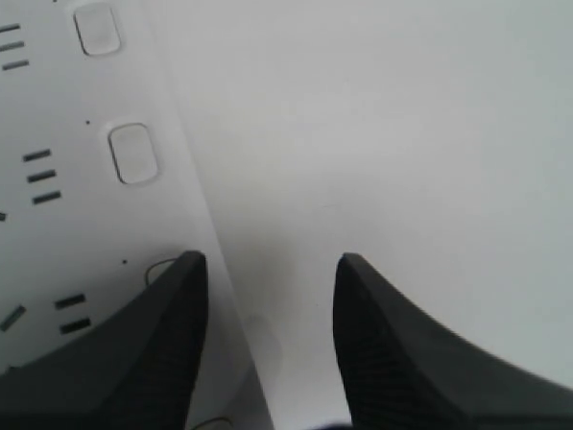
| Image-frame vertical shift to point the fingers at the switch at column 98, row 34 | up |
| sideways alignment to the switch at column 98, row 34 | left by 5 centimetres |
| remaining stroke from the jaw tips to the switch at column 98, row 34 | 5 centimetres |
